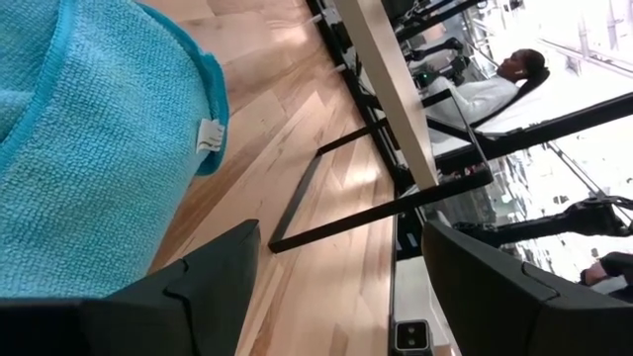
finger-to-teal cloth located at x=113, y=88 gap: 0.129 m.
